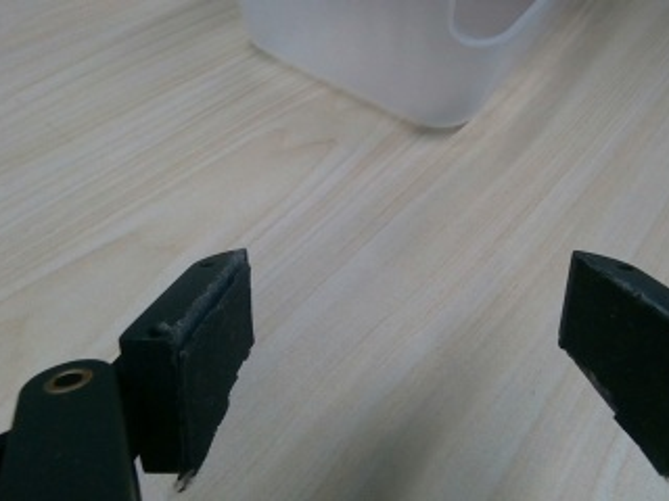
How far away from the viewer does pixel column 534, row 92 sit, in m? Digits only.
0.225
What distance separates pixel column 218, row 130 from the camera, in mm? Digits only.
209
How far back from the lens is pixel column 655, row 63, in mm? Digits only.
241
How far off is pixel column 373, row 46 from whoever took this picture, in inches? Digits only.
7.2
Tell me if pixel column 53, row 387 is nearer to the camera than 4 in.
Yes.
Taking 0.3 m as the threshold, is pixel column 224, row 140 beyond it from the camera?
No.
